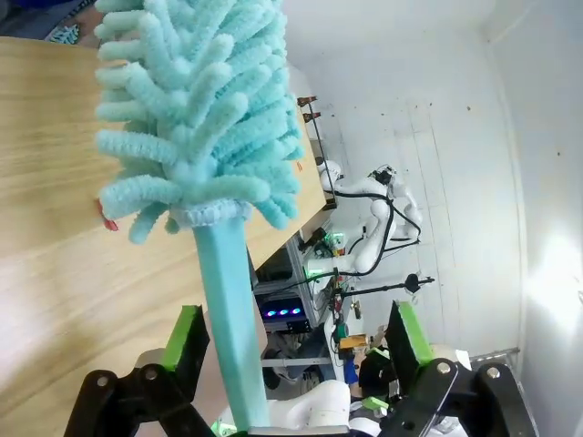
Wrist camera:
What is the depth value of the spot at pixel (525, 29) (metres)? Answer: It's 1.678 metres away.
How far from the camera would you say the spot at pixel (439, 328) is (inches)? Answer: Somewhere near 132.8 inches.
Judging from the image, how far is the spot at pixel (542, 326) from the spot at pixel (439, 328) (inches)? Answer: Straight line: 47.1 inches.
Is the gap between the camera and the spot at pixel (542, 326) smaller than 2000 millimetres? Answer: no
